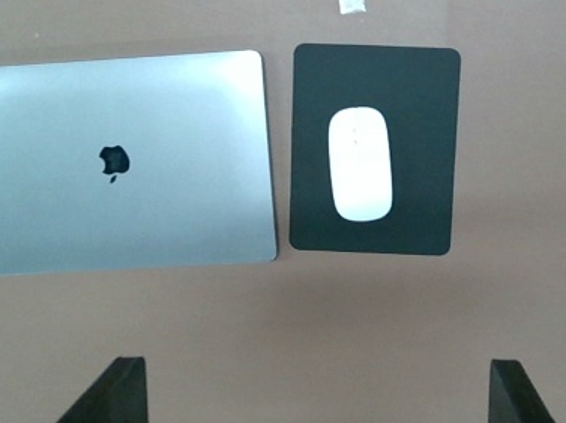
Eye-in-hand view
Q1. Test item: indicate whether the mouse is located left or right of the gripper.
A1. Right

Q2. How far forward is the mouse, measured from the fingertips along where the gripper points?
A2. 0.400 metres

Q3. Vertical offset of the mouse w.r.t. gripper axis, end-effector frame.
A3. Up: 0.026 metres

